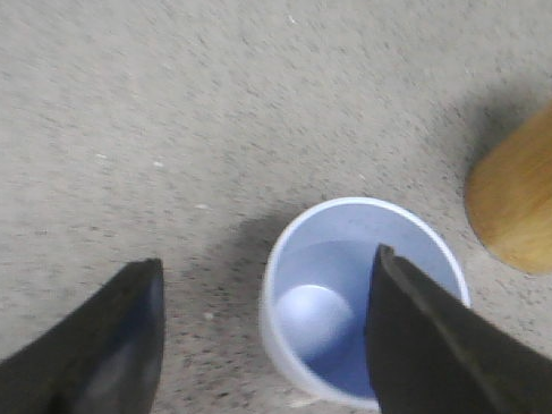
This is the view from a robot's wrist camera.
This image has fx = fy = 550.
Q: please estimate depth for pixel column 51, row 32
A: 343 millimeters
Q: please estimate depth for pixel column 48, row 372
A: 75 millimeters
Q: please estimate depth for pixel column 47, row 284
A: 297 millimeters
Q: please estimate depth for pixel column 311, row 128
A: 349 millimeters
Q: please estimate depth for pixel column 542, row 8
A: 408 millimeters
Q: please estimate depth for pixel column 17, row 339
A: 287 millimeters
